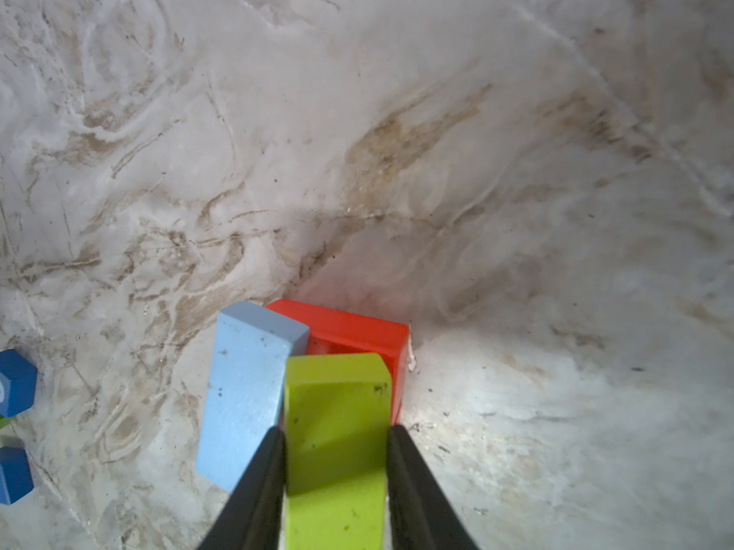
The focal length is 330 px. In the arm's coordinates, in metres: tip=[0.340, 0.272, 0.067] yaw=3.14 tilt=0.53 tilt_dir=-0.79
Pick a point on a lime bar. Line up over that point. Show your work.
Lime bar: at (334, 416)
Spot straight below the gripper: (333, 443)
Offset right in the picture ≈ 0.003 m
Offset up in the picture ≈ 0.013 m
Picture right, in the arm's axes = (cos(yaw), sin(yaw)) = (cos(3.14), sin(3.14)) = (-1.000, 0.002)
Picture up, in the arm's axes = (-sin(yaw), cos(yaw)) = (-0.002, -1.000)
Move = offset right * picture right + offset up * picture up = 0.003 * (-1.000, 0.002) + 0.013 * (-0.002, -1.000) = (-0.003, -0.013) m
Goal = tip + move = (0.340, 0.272) + (-0.003, -0.013) = (0.337, 0.259) m
Length of the move = sqrt((-0.003)^2 + (-0.013)^2) = 0.013 m
Lined up already (within 0.02 m)? 0.013 < 0.02, so yes
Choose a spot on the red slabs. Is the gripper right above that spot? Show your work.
Red slabs: at (357, 331)
Spot straight below the gripper: (333, 443)
Offset right in the picture ≈ -0.003 m
Offset up in the picture ≈ 0.023 m
Picture right, in the arm's axes = (cos(yaw), sin(yaw)) = (cos(3.14), sin(3.14)) = (-1.000, 0.002)
Picture up, in the arm's axes = (-sin(yaw), cos(yaw)) = (-0.002, -1.000)
Move = offset right * picture right + offset up * picture up = -0.003 * (-1.000, 0.002) + 0.023 * (-0.002, -1.000) = (0.003, -0.023) m
Goal = tip + move = (0.340, 0.272) + (0.003, -0.023) = (0.343, 0.249) m
Length of the move = sqrt(0.003^2 + (-0.023)^2) = 0.023 m
Lined up (within 0.02 m)? 0.023 >= 0.02, so no
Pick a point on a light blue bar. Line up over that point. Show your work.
Light blue bar: at (249, 392)
Spot straight below the gripper: (333, 443)
Offset right in the picture ≈ -0.031 m
Offset up in the picture ≈ 0.008 m
Picture right, in the arm's axes = (cos(yaw), sin(yaw)) = (cos(3.14), sin(3.14)) = (-1.000, 0.002)
Picture up, in the arm's axes = (-sin(yaw), cos(yaw)) = (-0.002, -1.000)
Move = offset right * picture right + offset up * picture up = -0.031 * (-1.000, 0.002) + 0.008 * (-0.002, -1.000) = (0.031, -0.008) m
Goal = tip + move = (0.340, 0.272) + (0.031, -0.008) = (0.371, 0.264) m
Length of the move = sqrt(0.031^2 + (-0.008)^2) = 0.032 m
Lined up already (within 0.02 m)? 0.032 >= 0.02, so no
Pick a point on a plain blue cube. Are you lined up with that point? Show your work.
Plain blue cube: at (7, 474)
Spot straight below the gripper: (333, 443)
Offset right in the picture ≈ -0.267 m
Offset up in the picture ≈ -0.107 m
Picture right, in the arm's axes = (cos(yaw), sin(yaw)) = (cos(3.14), sin(3.14)) = (-1.000, 0.002)
Picture up, in the arm's axes = (-sin(yaw), cos(yaw)) = (-0.002, -1.000)
Move = offset right * picture right + offset up * picture up = -0.267 * (-1.000, 0.002) + (-0.107) * (-0.002, -1.000) = (0.267, 0.106) m
Goal = tip + move = (0.340, 0.272) + (0.267, 0.106) = (0.607, 0.378) m
Length of the move = sqrt(0.267^2 + 0.106^2) = 0.287 m
Lined up (within 0.02 m)? 0.287 >= 0.02, so no
